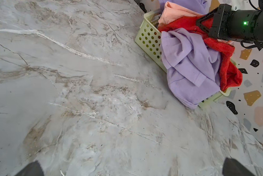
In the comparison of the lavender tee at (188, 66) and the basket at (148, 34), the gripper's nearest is the lavender tee.
